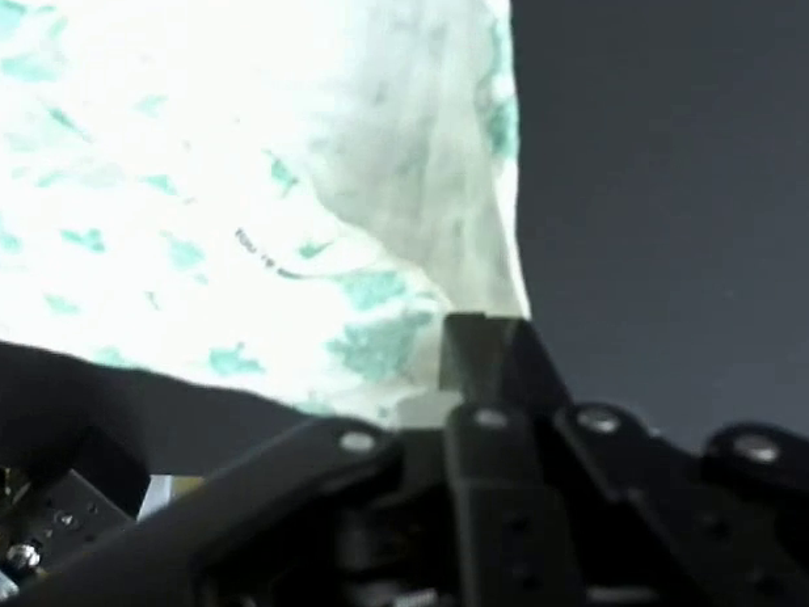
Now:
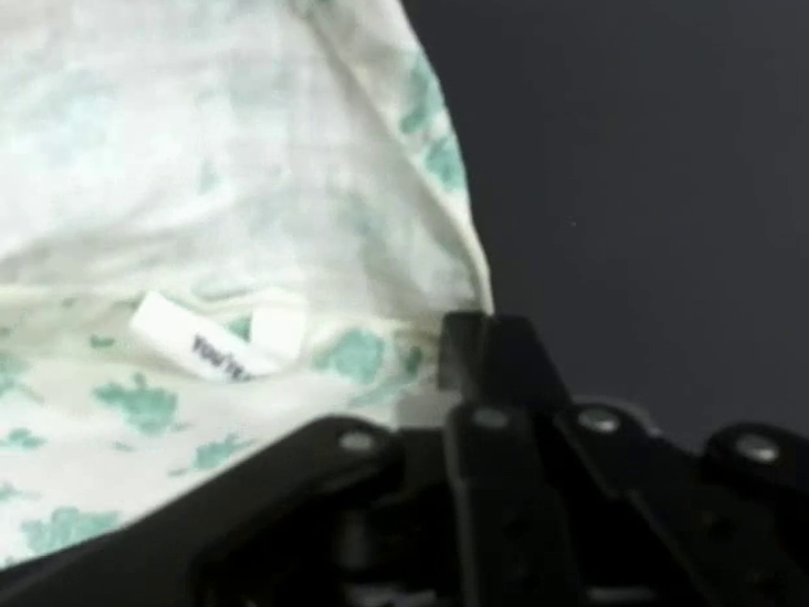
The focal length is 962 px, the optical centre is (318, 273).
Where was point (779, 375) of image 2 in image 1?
[752, 98]
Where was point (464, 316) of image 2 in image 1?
on the gripper
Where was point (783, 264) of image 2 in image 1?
[757, 1]
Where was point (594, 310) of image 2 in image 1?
[601, 51]
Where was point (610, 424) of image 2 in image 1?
on the gripper
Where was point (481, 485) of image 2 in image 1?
on the gripper
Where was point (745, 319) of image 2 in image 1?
[725, 51]
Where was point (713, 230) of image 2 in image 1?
out of view
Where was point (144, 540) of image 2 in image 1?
on the gripper
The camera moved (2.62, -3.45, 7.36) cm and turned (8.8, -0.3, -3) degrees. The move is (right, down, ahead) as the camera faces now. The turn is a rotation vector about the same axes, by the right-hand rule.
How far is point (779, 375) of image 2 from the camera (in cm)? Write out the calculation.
Match in image 1: (752, 98)
Lens distortion: small
Without the rotation = (752, 98) rotated by (-8.8, 0.3, 3) degrees = (757, 270)
Disparity in y = 270 − 375 = -105 px
Pixels from centre = 270 − 273 = -3 px
Depth = (focal length × move down − pixels from centre × move ahead) ÷ disparity = (962 × (-3.45) − (-3) × 7.36) ÷ (-105) = (-3318.9 − (-22.08)) ÷ (-105) = -3296.82 ÷ (-105) = 31.4 cm
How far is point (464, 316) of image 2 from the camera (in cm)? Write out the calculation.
Match in image 1: it moves with the camera, so can't triangulate
Depth ≈ 16.5 cm
